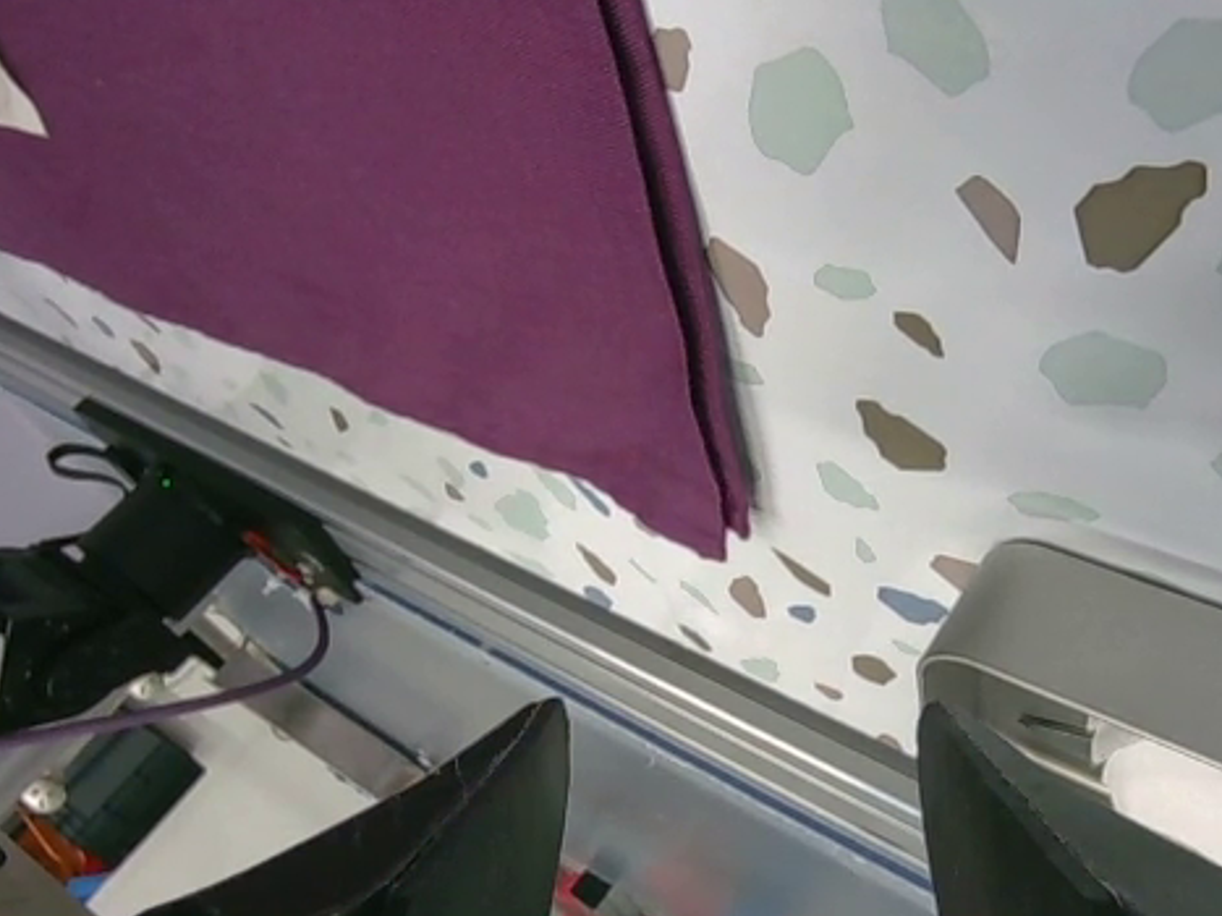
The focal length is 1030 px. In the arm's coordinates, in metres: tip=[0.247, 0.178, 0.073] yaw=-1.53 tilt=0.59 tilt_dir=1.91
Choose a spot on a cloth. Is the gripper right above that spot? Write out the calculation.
Cloth: at (391, 168)
Spot straight below the gripper: (951, 410)
Offset right in the picture: about -0.127 m
Offset up in the picture: about 0.001 m
Picture right, in the arm's axes = (cos(yaw), sin(yaw)) = (cos(-1.53), sin(-1.53)) = (0.041, -0.999)
Picture up, in the arm's axes = (-sin(yaw), cos(yaw)) = (0.999, 0.041)
Move = offset right * picture right + offset up * picture up = -0.127 * (0.041, -0.999) + 0.001 * (0.999, 0.041) = (-0.004, 0.127) m
New position = tip + move = (0.247, 0.178) + (-0.004, 0.127) = (0.243, 0.305) m
Length of the move = sqrt((-0.004)^2 + 0.127^2) = 0.127 m
Lined up (within 0.02 m)? 0.127 >= 0.02, so no
